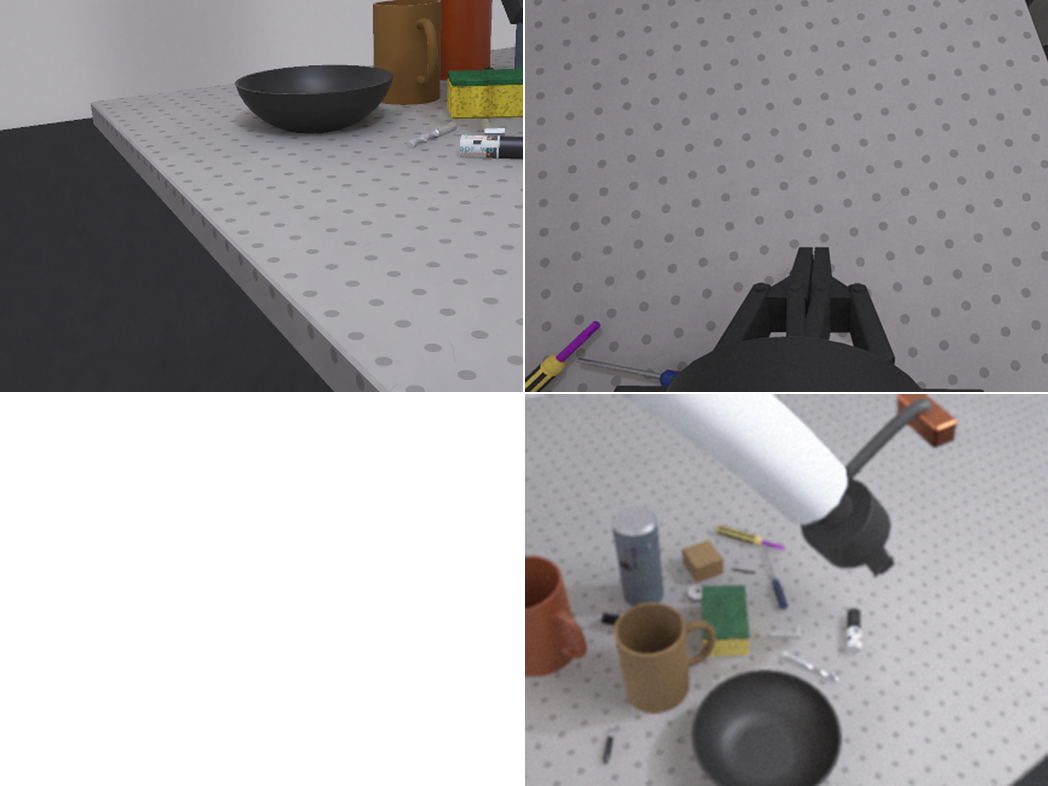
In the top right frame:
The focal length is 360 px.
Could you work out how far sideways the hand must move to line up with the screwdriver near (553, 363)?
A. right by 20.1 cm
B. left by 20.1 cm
B
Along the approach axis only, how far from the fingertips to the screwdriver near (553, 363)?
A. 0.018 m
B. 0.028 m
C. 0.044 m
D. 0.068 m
B
